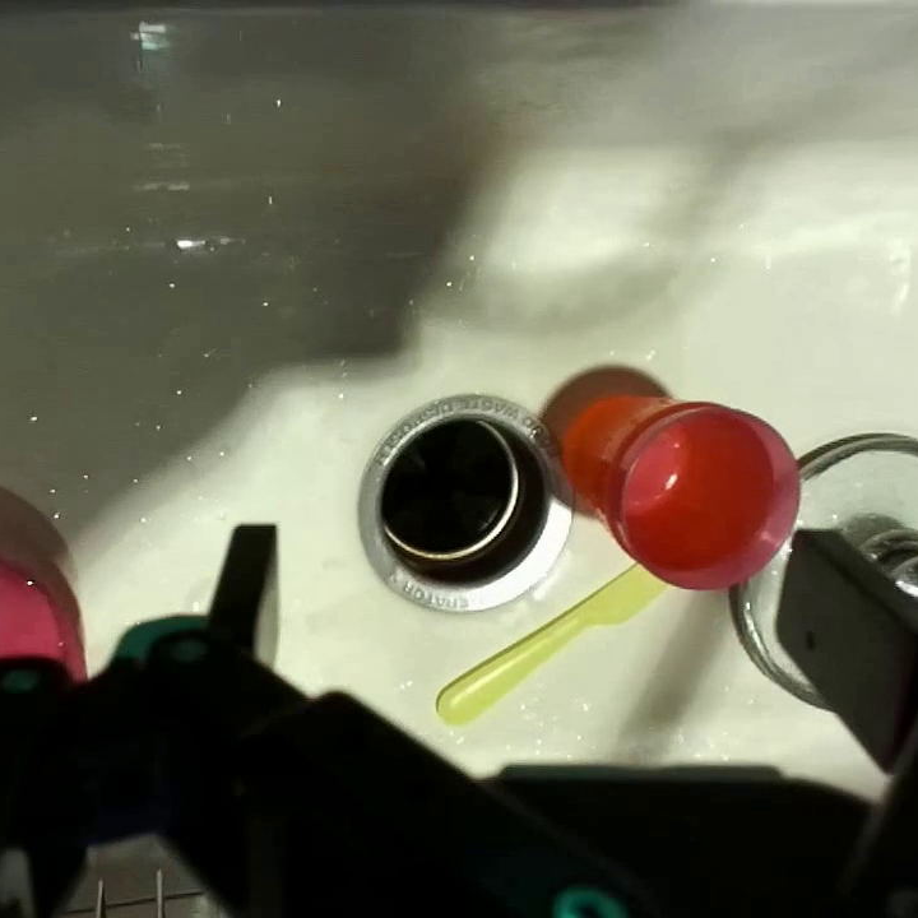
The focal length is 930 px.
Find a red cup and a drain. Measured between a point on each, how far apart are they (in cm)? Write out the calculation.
Red cup: pixel (680, 467), depth ≈ 41.9 cm
Drain: pixel (464, 492), depth ≈ 48.3 cm
Difference in the image plane ≈ 9.0 cm
Depth difference = 48.3 - 41.9 = 6.4 cm
Distance = √(difference in the image plane² + depth difference²) = √(9.0² + 6.4²) = 11.0 cm
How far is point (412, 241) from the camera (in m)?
0.440
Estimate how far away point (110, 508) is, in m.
0.437
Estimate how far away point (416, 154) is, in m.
0.429
